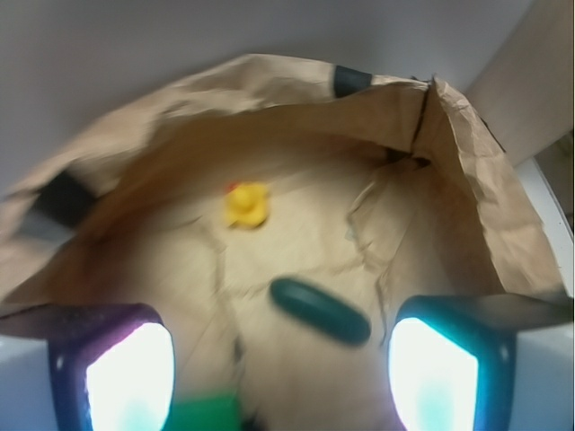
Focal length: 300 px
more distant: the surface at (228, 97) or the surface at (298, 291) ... The surface at (298, 291)
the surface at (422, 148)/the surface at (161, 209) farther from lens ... The surface at (161, 209)
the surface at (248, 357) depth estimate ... 7.6 inches
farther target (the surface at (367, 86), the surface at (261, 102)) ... The surface at (261, 102)
